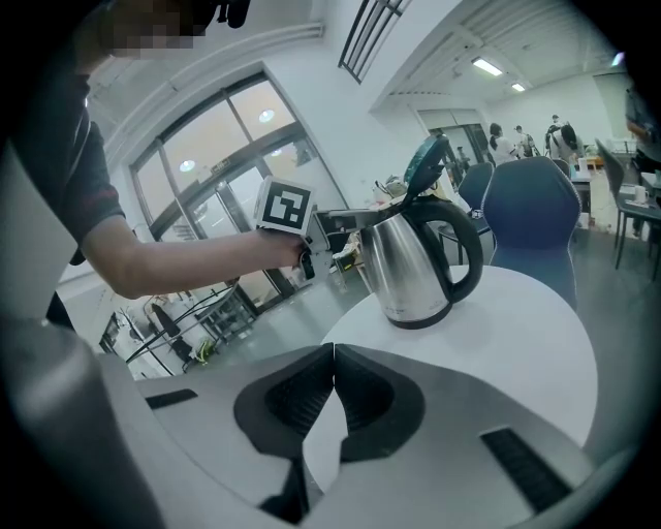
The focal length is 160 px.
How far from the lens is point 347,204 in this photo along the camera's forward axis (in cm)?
293.4

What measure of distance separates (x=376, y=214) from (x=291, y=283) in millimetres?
3053

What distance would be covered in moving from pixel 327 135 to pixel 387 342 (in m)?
3.26

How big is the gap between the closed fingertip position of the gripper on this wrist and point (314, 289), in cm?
287.9

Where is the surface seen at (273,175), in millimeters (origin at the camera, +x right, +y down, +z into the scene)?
(-1167, -1713, 2658)

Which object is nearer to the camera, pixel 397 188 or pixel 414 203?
pixel 414 203

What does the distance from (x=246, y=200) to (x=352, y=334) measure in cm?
318.1

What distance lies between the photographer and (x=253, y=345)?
7.038 feet

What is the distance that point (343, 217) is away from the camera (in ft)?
0.80

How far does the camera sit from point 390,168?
276.0cm

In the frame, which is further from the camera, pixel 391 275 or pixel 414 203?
pixel 391 275

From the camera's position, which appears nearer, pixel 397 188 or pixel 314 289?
pixel 397 188

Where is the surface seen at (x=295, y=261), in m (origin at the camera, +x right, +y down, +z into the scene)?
(-0.060, -0.004, 0.244)

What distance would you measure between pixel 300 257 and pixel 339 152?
3.04 metres

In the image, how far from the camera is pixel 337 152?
248.9 centimetres

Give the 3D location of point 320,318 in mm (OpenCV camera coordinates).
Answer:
(-181, 744, 2063)

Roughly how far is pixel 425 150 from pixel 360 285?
2244 mm

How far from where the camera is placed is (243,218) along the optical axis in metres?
2.71

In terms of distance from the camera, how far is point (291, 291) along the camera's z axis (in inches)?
124.77

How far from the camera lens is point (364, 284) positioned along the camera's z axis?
2.30m

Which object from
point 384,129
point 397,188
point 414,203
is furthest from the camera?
point 384,129

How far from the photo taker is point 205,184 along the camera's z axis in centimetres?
234.4

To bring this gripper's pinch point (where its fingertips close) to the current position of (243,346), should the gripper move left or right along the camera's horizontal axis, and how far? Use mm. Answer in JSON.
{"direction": "left", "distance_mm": 1515}

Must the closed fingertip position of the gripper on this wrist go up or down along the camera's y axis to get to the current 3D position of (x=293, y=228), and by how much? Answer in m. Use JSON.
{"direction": "up", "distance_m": 0.101}

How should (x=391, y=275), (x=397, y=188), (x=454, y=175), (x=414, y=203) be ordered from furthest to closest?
(x=454, y=175)
(x=397, y=188)
(x=391, y=275)
(x=414, y=203)

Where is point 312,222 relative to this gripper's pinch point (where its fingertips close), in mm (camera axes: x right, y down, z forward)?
(-23, -112, 109)

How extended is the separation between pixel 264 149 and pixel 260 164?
32.9cm
